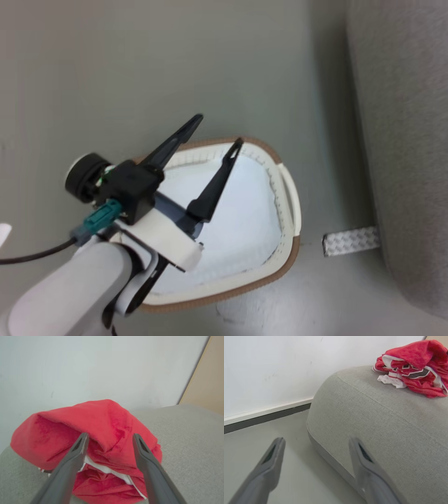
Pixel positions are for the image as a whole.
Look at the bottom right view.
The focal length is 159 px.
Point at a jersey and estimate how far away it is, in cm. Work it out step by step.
Position in the image: (417, 366)
Edges: (413, 342), (413, 391)
Apparent size = 391 - 342 = 49 px
Actual size ≈ 11.8 cm
Distance = focal length × actual size / apparent size = 159 × 11.8 / 49 = 38.3 cm
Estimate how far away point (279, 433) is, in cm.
69.4
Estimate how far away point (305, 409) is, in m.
0.865
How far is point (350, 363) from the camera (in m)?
0.892
